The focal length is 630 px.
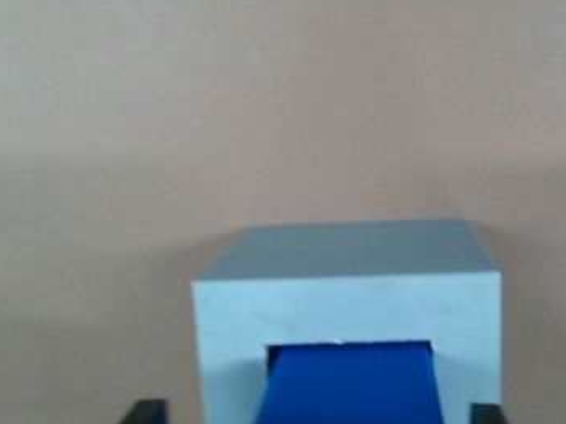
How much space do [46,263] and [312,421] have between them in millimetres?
172

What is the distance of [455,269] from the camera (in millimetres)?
182

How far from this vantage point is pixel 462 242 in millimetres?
216

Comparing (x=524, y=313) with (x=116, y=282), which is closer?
(x=524, y=313)

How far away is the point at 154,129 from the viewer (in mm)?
263

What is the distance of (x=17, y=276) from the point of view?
283 mm

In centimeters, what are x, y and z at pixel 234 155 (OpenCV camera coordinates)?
(-1.9, -2.3, 26.1)

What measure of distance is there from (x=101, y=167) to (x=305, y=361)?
13.4 cm

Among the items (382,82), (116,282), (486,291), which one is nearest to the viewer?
(486,291)

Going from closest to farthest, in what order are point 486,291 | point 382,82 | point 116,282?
point 486,291 → point 382,82 → point 116,282

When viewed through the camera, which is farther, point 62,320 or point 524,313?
point 62,320

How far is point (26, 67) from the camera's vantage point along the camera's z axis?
26.6 centimetres

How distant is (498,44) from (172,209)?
0.148 m

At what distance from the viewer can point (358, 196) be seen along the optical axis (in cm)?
25.7

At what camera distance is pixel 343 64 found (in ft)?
0.812

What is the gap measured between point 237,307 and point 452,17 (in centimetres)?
14.0

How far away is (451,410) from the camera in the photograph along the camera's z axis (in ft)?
0.613

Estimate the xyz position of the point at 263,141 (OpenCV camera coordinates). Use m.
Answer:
(-0.007, -0.029, 0.258)

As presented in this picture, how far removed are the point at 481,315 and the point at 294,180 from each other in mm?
105

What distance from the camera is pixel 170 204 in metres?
0.268

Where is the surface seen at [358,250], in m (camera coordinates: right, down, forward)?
(0.026, 0.013, 0.215)

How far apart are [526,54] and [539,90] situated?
15 millimetres

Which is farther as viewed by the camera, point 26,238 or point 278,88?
point 26,238
